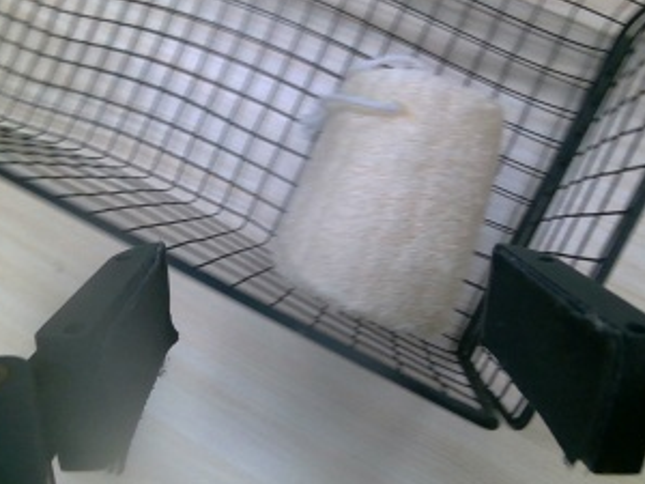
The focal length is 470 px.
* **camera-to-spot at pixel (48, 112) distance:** 23.1 cm.
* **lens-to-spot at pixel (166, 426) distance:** 21.9 cm.
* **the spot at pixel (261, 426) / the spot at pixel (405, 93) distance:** 15.6 cm.
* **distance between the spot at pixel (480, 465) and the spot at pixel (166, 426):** 14.1 cm.
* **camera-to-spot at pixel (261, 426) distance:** 21.2 cm.
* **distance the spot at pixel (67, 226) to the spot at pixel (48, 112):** 6.1 cm.
